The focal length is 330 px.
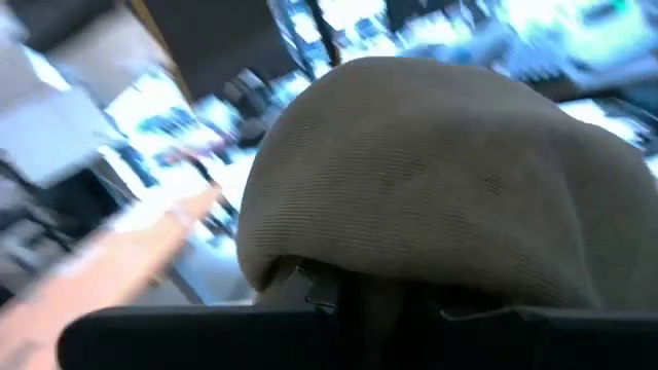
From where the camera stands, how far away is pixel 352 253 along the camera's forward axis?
0.250ft

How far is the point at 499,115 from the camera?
0.272ft

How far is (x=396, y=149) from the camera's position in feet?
0.267

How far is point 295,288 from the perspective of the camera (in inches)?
2.60

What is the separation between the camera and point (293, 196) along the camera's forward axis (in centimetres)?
8.5

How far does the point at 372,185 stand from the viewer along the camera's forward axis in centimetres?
8.0

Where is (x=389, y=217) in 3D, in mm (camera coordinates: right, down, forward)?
(13, 7, 76)

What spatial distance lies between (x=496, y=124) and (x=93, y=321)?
86 millimetres

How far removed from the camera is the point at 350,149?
0.084 metres

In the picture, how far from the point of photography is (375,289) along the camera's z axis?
0.261 feet

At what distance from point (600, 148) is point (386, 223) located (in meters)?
0.059

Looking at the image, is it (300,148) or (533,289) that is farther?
(300,148)

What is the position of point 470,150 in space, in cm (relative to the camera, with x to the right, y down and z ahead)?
(3.3, -0.9, 7.9)

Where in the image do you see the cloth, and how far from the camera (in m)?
[432, 176], 0.078 m

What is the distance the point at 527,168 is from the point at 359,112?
4.4 centimetres

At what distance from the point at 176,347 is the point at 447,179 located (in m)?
0.064
